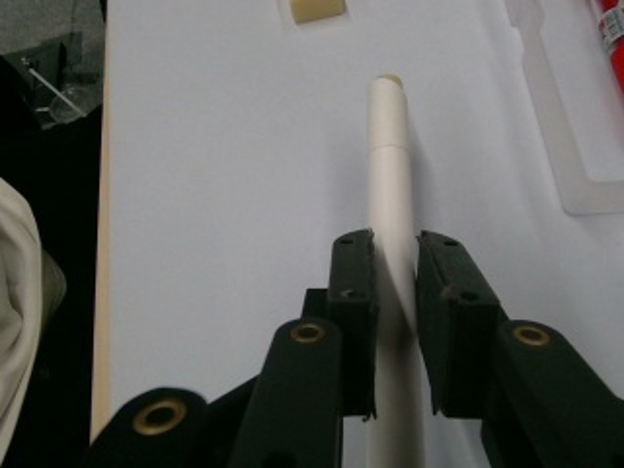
Operator: Does the point at (254,127) appear deeper in the image than the point at (78,137)? Yes or no?
Robot: no
Operator: What's the depth of the point at (623,135) in this frame, in centimeters? A rough figure will do.
Robot: 14 centimetres
Operator: Compute the depth of the point at (123,143) in camera coordinates. Measure in centimeters. A rough figure will do.
Robot: 18 centimetres
Operator: Please tell me the depth of the point at (560,92) as seen from the camera. Measure in centimeters. A rough figure will do.
Robot: 15 centimetres
Operator: what's the real distance the point at (78,137) to the point at (250,110)
Measure in centimeters. A rough figure will do.
Robot: 23 centimetres
Operator: Does the point at (250,110) sit beyond the 10 centimetres mark from the camera? Yes or no?
Robot: yes
